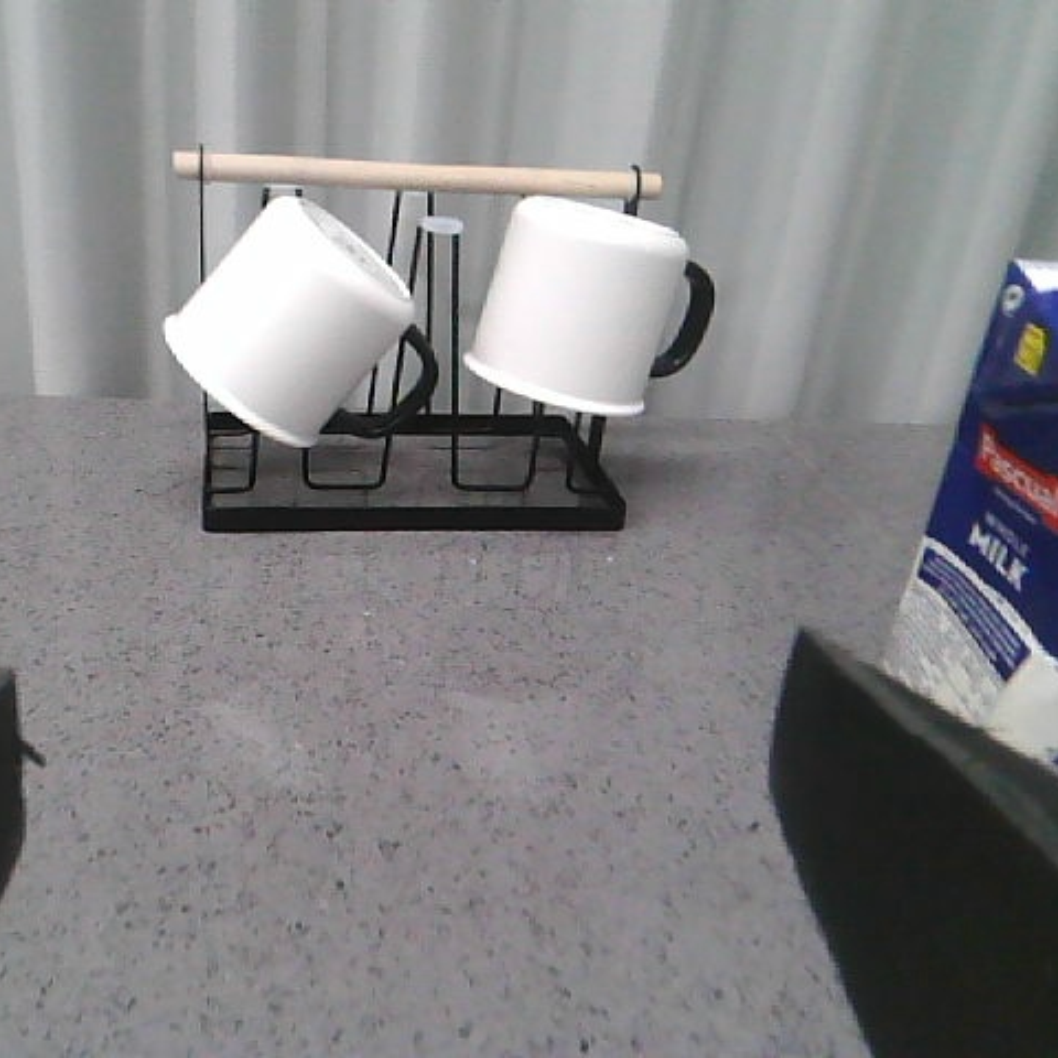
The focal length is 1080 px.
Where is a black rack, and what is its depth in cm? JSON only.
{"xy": [499, 468], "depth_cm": 63.7}
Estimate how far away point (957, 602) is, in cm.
34.8
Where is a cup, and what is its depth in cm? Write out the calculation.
Location: (587, 276)
Edge pixels: (563, 407), (627, 217)
Apparent size = sqrt((627 - 563)**2 + (407 - 217)**2) = 200 px
True size ~ 9.0 cm
Depth = focal length * true size / apparent size = 1080 * 9.0 / 200 = 48.6 cm
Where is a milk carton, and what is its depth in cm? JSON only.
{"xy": [999, 627], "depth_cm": 32.4}
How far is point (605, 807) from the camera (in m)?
0.390
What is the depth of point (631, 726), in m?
0.433
